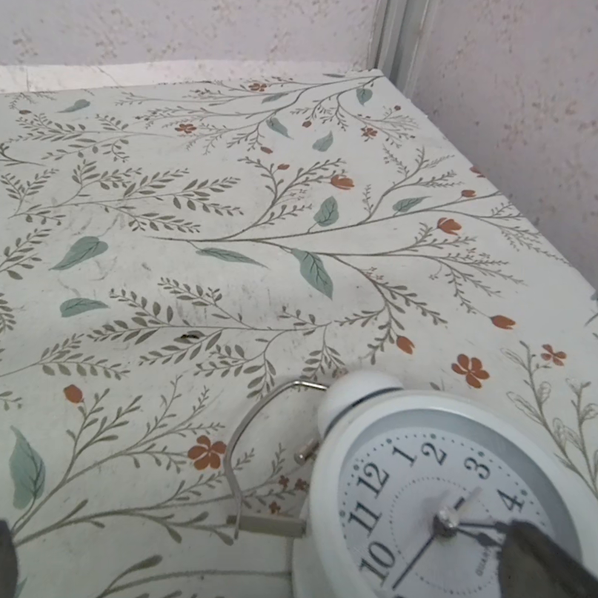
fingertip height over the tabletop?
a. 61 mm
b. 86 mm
b
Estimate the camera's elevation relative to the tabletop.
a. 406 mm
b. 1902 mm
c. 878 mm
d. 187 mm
d
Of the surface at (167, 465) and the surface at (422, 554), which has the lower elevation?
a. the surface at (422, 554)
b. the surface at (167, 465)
b
